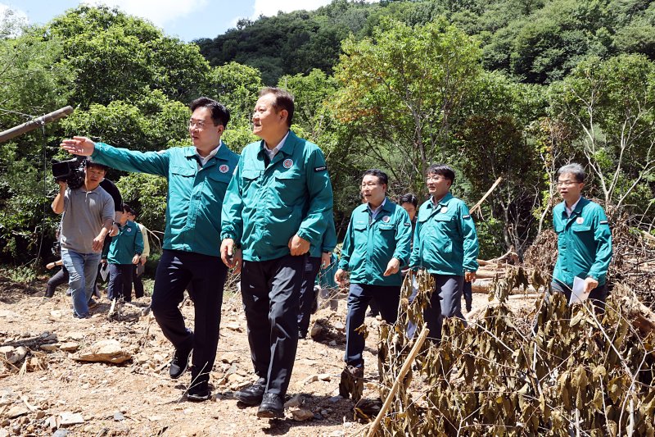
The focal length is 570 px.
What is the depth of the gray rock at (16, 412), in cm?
332.2
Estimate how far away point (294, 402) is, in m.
3.584
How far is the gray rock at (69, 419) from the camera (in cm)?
326.0
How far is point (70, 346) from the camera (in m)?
4.297
